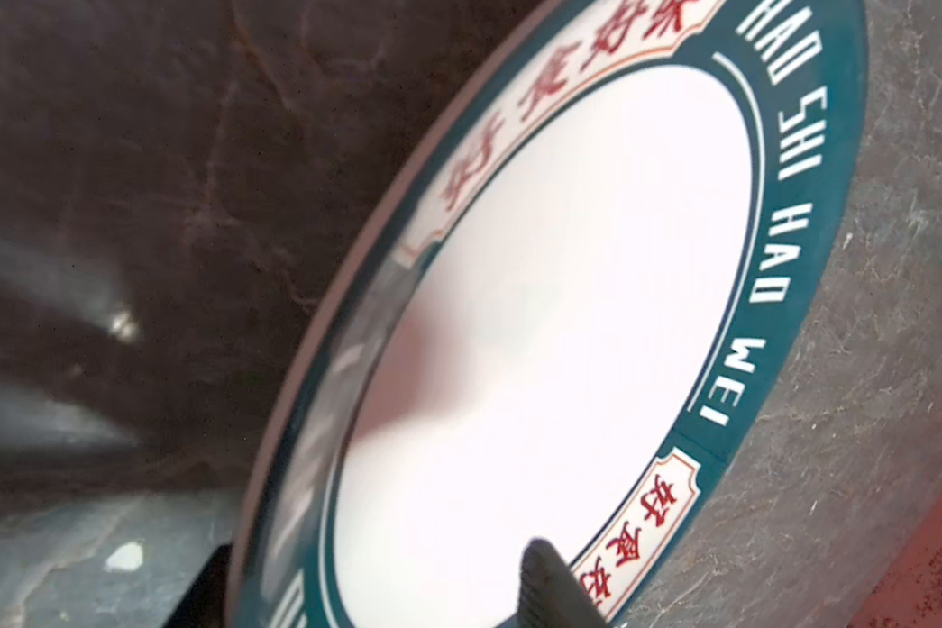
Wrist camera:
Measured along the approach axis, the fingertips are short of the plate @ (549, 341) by 4.4 centimeters.
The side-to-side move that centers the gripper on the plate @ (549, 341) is 3.6 centimeters to the right.
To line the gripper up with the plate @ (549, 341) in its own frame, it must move 0.9 centimeters up.
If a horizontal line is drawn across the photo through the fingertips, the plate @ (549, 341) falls above it.
